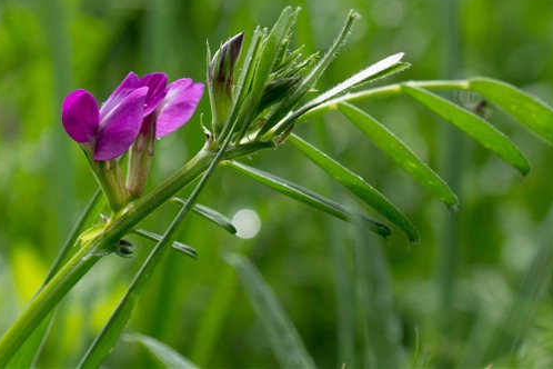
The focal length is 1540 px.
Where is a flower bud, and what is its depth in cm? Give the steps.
Pixel: (223, 80)
Endpoints: (214, 131), (230, 38)
Apparent size = √((230 - 214)² + (131 - 38)²) = 94 px
True size ≈ 1.2 cm
Distance from the camera = focal length · true size / apparent size = 1540 · 1.2 / 94 = 19.7 cm
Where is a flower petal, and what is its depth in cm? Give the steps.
Pixel: (120, 126)
Endpoints: (99, 160), (146, 87)
Apparent size = √((146 - 99)² + (160 - 87)²) = 87 px
True size ≈ 1.1 cm
Distance from the camera = focal length · true size / apparent size = 1540 · 1.1 / 87 = 19.5 cm
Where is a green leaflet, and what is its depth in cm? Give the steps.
Pixel: (309, 197)
Endpoints: (224, 163), (389, 232)
Apparent size = √((389 - 224)² + (232 - 163)²) = 179 px
True size ≈ 2.2 cm
Distance from the camera = focal length · true size / apparent size = 1540 · 2.2 / 179 = 18.9 cm
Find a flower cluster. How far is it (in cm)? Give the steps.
Pixel: (128, 127)
Endpoints: (91, 162), (191, 79)
Apparent size = √((191 - 91)² + (162 - 79)²) = 130 px
True size ≈ 1.6 cm
Distance from the camera = focal length · true size / apparent size = 1540 · 1.6 / 130 = 19.0 cm
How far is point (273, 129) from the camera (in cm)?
18.7
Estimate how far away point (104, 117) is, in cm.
19.0
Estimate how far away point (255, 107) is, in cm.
18.7
